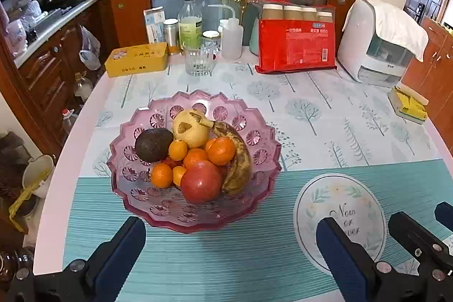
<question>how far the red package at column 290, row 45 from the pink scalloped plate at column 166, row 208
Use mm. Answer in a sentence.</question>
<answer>The real-world distance between the red package at column 290, row 45 and the pink scalloped plate at column 166, row 208 is approximately 522mm.</answer>
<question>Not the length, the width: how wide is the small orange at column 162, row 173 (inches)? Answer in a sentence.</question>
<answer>The real width of the small orange at column 162, row 173 is roughly 1.4in.</answer>
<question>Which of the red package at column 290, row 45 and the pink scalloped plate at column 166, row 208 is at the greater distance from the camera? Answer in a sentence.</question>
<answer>Depth comparison of the red package at column 290, row 45 and the pink scalloped plate at column 166, row 208: the farther is the red package.</answer>
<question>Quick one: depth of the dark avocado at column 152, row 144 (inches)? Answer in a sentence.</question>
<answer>In camera coordinates, the dark avocado at column 152, row 144 has a depth of 13.4in.</answer>
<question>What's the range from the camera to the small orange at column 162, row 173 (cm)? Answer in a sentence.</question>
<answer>The small orange at column 162, row 173 is at a depth of 33.8cm.</answer>
